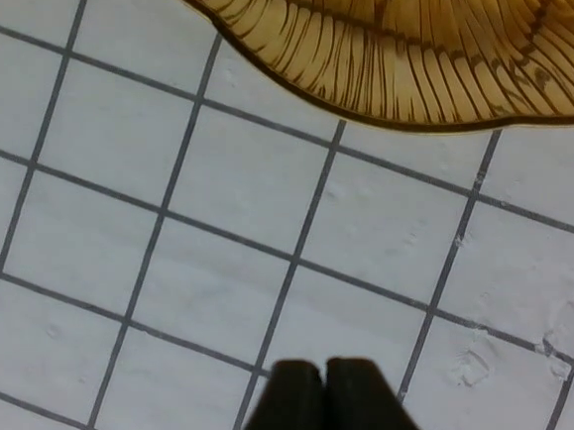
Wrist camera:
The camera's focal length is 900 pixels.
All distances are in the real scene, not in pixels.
Q: Estimate the distance that separates the point at (x=189, y=399) and the point at (x=445, y=262).
A: 101mm
Q: how far away is the point at (x=467, y=240) from the camera in this shot
A: 300mm
Q: How far away from the viewer does the point at (x=343, y=286) sit?
A: 306mm
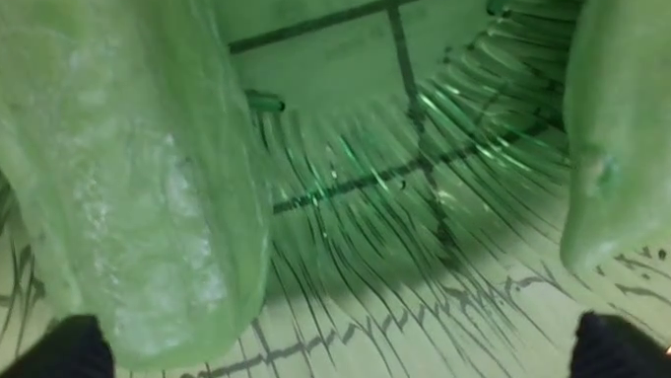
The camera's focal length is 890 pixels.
Q: Estimate the distance that separates the point at (x=624, y=23) and the point at (x=307, y=1).
A: 65mm
Q: how far away is the point at (x=413, y=128) from the camera in this shot
A: 206mm
Q: How far away from the viewer does the point at (x=178, y=189) sit?
A: 152mm
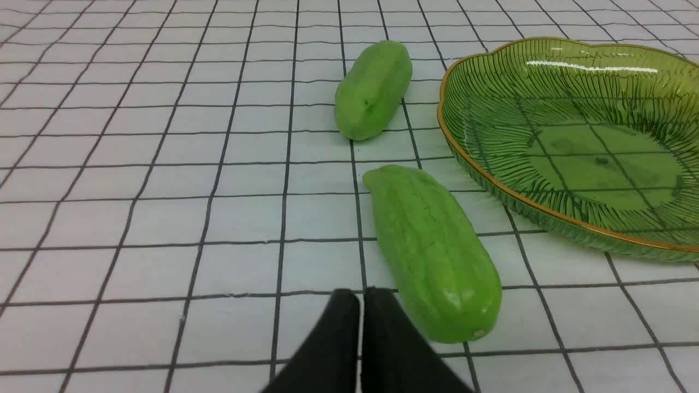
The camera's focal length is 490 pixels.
Q: Estimate the distance that separates the point at (x=529, y=180) and the point at (x=397, y=374).
A: 291mm
Q: how far away is the point at (x=157, y=15) from the camera in this shot
A: 529mm
Q: How far away from the viewer does the point at (x=295, y=101) sit?
A: 412mm
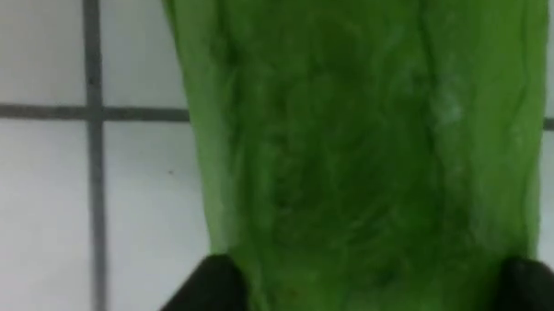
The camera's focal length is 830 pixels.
Q: Estimate the distance that separates the point at (x=184, y=294) and the point at (x=63, y=52).
A: 49mm
Q: how far away is the point at (x=11, y=146) from the camera in this shot
A: 137mm
Q: How far away from the viewer does the point at (x=168, y=188) sit?
A: 143mm
